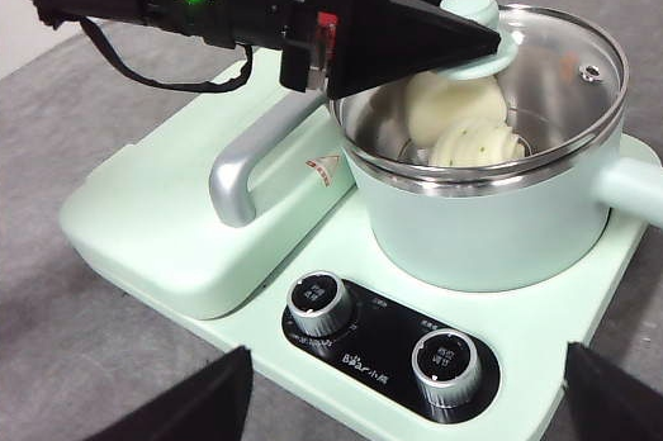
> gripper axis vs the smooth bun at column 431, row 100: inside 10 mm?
No
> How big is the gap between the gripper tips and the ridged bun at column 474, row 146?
My estimate: 212 mm.
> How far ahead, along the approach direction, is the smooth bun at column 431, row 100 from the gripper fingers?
246 mm or so.
